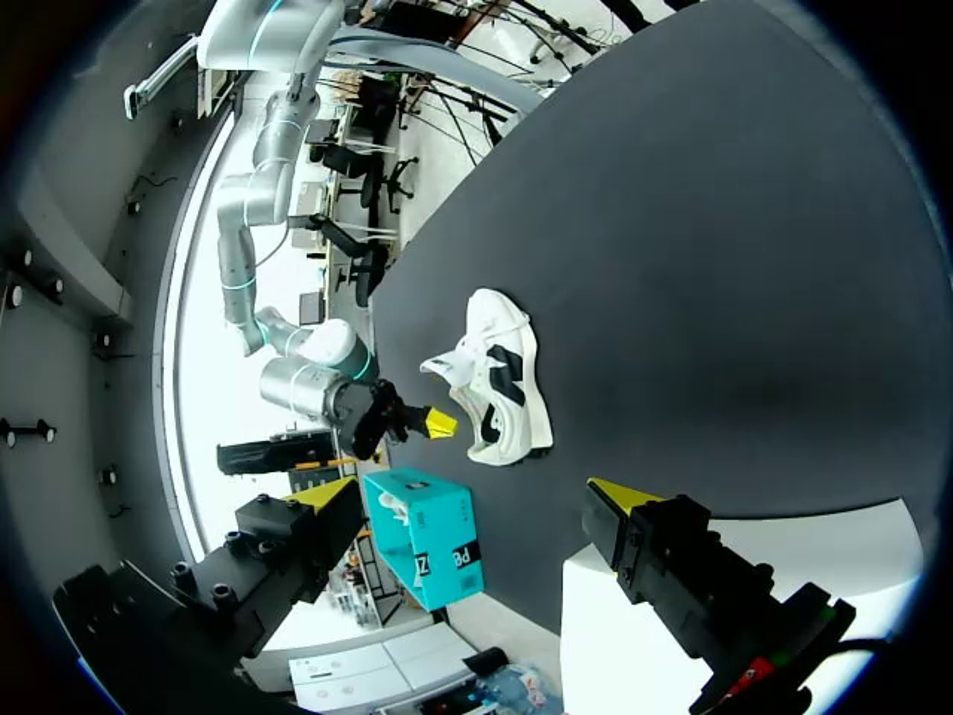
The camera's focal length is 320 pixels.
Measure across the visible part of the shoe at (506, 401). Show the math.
Physical size ~ 21.2 cm
Edge pixels: (466, 328), (532, 448)
Size in the image = sqrt((532 - 466)**2 + (448 - 328)**2) = 137 px
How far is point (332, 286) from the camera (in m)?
3.00
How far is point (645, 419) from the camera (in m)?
0.33
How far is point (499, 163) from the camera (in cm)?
52.5
